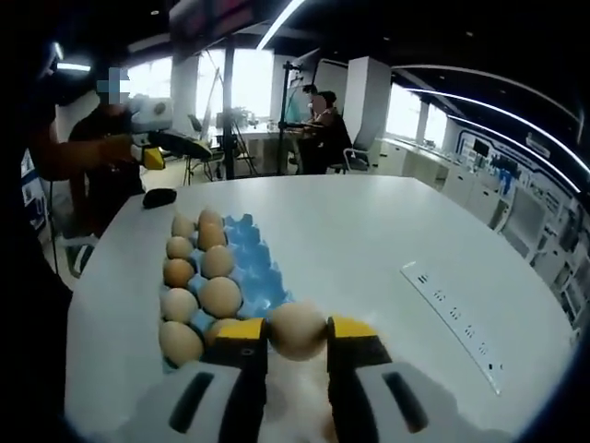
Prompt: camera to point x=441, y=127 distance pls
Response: About 4.650 metres.

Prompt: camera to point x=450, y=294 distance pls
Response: About 0.231 metres.

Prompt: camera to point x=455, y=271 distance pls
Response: About 0.277 metres.

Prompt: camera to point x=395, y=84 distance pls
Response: About 3.754 metres.

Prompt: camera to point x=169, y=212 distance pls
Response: About 0.371 metres.

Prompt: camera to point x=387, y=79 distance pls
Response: About 2.984 metres.

